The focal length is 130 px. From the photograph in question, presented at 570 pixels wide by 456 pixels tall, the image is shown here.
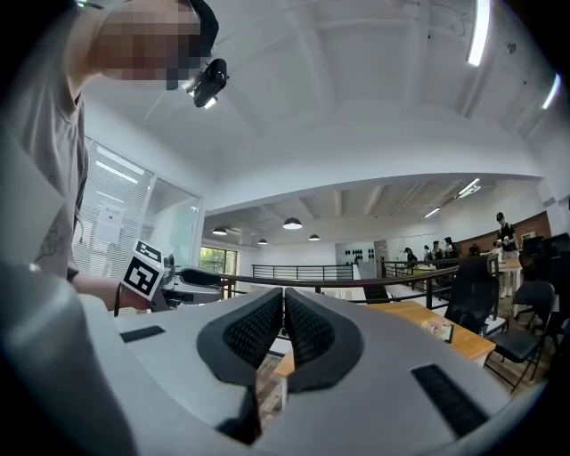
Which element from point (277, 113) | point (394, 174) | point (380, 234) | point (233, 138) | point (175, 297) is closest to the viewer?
point (175, 297)

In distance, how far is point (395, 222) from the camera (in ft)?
18.171

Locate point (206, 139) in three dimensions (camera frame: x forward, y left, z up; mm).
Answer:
(2350, 1704, 1837)

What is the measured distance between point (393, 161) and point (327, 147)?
893 millimetres

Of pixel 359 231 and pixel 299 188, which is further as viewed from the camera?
pixel 359 231

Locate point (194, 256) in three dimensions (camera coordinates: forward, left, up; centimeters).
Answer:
(194.1, 149.9, -50.8)

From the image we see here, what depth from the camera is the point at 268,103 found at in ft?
6.012

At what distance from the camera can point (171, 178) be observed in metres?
1.732

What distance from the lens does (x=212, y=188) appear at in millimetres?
2447

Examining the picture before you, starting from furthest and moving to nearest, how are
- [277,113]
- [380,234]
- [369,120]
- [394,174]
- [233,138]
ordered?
1. [380,234]
2. [233,138]
3. [277,113]
4. [369,120]
5. [394,174]

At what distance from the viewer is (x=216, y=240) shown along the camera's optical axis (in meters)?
5.153

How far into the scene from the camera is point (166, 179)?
1630 millimetres

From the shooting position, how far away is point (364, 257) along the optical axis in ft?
20.317

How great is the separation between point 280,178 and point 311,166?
461 millimetres

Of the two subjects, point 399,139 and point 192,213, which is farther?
point 192,213

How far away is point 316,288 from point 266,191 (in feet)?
4.592

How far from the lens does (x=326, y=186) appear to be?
5.197 ft

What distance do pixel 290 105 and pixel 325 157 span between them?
1229 mm

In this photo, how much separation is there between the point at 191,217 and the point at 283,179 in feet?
5.584

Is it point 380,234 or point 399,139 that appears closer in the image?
point 399,139

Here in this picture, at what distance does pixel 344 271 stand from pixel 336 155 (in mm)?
5869

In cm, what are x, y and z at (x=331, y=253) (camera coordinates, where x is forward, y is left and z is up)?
(631.4, -223.5, -137.7)

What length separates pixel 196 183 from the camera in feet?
7.149
